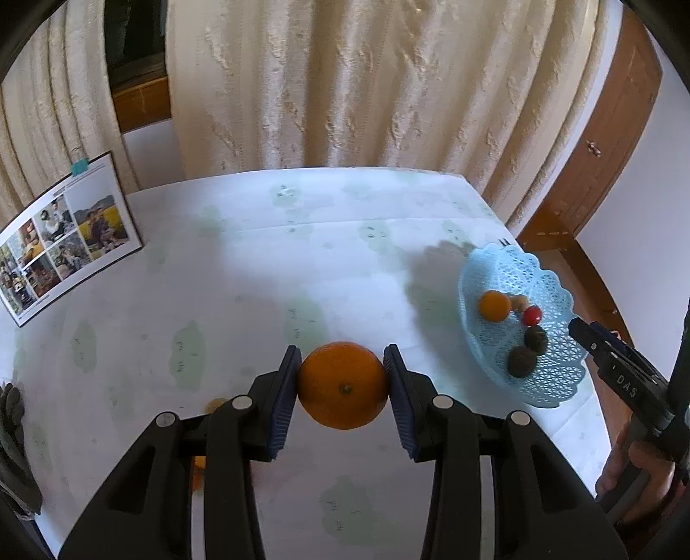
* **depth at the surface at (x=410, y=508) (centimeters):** 16.7
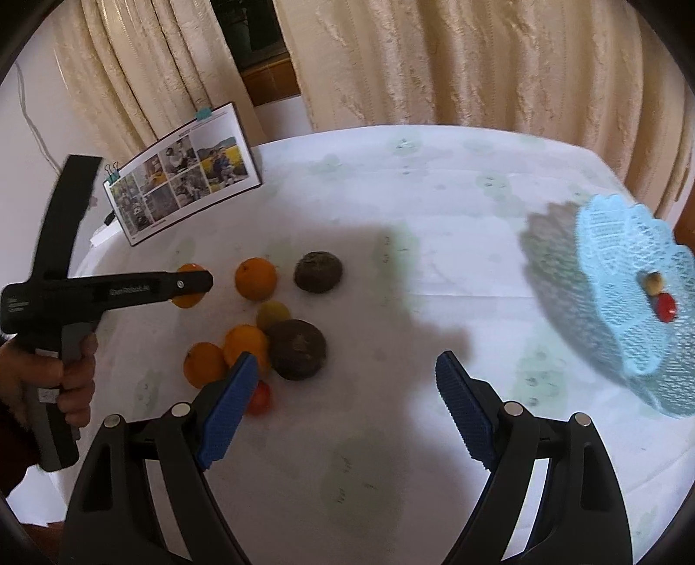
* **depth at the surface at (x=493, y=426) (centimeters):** 6.3
